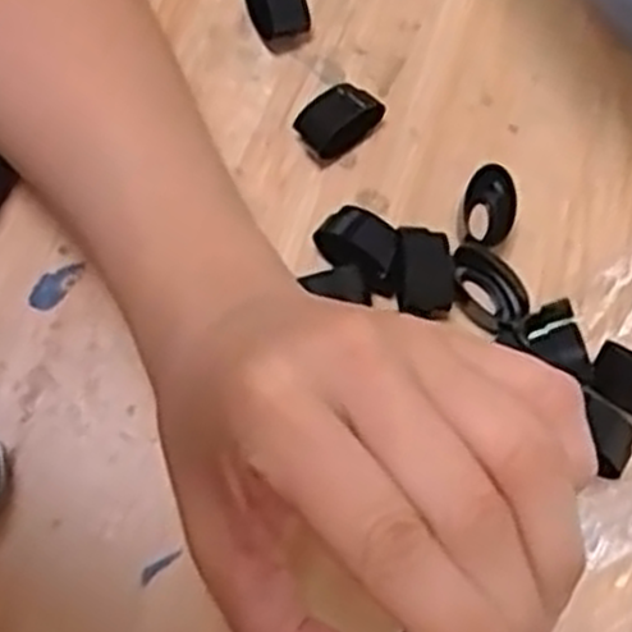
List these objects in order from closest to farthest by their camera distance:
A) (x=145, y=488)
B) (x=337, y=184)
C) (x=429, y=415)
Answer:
(x=429, y=415) < (x=145, y=488) < (x=337, y=184)

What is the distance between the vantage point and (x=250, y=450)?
0.707 ft

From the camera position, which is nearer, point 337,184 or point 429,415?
point 429,415

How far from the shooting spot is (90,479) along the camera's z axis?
348mm

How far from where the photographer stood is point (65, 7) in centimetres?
31.9

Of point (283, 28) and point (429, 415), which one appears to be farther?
point (283, 28)

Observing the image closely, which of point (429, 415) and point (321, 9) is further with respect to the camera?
point (321, 9)

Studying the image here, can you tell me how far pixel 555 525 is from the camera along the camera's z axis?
0.220m

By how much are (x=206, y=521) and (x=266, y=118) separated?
0.657ft

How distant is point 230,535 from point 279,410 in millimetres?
45

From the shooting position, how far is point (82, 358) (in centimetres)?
36.2

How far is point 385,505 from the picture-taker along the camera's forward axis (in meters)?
0.210

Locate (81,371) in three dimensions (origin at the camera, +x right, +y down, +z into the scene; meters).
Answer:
(-0.083, 0.019, 0.360)

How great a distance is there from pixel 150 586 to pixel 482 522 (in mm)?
160

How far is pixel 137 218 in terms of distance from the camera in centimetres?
29.5

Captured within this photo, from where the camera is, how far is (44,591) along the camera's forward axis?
0.335 m

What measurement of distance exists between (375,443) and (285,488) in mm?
21

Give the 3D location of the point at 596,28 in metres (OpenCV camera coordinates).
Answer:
(0.120, -0.123, 0.429)

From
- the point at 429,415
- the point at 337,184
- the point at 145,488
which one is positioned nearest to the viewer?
the point at 429,415

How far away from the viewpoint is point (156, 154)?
0.300 meters

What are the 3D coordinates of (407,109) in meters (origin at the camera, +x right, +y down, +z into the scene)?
(0.037, -0.083, 0.404)

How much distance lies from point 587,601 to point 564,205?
0.479ft

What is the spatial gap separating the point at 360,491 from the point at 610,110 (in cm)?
26.7
